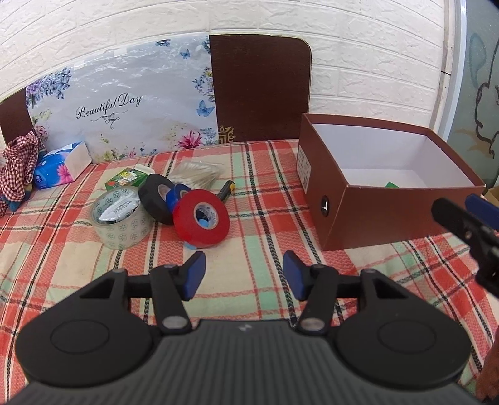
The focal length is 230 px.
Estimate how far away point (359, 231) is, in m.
0.25
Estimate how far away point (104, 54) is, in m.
0.35
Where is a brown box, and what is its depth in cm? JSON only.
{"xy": [349, 158], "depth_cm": 38.7}
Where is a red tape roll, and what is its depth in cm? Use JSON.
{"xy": [191, 232], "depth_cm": 26.4}
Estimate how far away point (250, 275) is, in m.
0.25
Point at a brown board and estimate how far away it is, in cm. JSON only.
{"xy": [260, 73], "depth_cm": 42.6}
